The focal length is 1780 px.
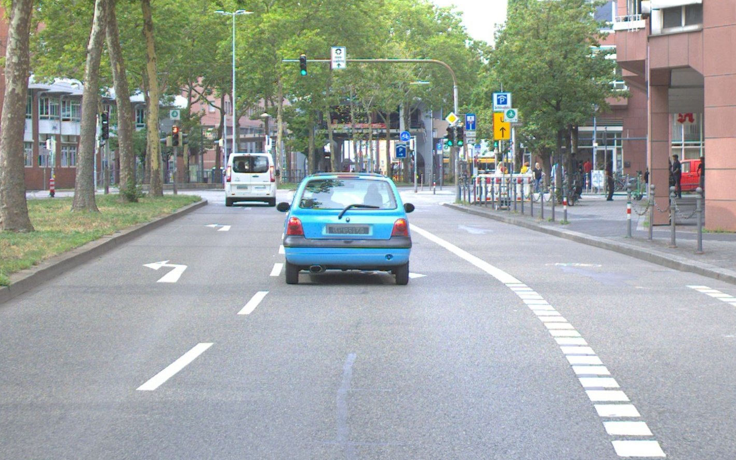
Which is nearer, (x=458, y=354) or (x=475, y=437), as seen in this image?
(x=475, y=437)

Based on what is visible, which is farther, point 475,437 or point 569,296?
point 569,296

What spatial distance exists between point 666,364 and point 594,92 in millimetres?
54217

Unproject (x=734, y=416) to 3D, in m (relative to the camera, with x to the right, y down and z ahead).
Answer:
(2.26, 1.14, 10.94)

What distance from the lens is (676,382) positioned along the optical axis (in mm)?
12603

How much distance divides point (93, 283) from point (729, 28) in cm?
1750

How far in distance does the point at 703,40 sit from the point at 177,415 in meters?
26.6

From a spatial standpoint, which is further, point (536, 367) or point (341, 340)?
point (341, 340)

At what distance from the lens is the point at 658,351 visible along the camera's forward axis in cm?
1459

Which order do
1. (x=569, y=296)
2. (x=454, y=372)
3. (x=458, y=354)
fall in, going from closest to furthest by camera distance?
(x=454, y=372)
(x=458, y=354)
(x=569, y=296)

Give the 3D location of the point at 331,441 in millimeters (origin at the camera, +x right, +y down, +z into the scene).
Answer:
(-202, 1163, 9891)

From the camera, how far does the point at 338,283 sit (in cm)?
2245

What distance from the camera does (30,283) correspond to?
65.0ft

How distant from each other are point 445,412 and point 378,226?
10.2m

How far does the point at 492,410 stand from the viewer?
11.1 meters

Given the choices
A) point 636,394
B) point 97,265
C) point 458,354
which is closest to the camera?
point 636,394

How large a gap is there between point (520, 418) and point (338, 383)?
1.91m

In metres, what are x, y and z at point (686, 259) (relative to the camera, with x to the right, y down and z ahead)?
(4.94, 0.45, 27.49)

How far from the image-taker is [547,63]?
197 ft

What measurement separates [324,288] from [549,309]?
149 inches

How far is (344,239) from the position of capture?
21233 mm

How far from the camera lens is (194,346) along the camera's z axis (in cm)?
1482

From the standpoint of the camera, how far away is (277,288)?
70.5 ft
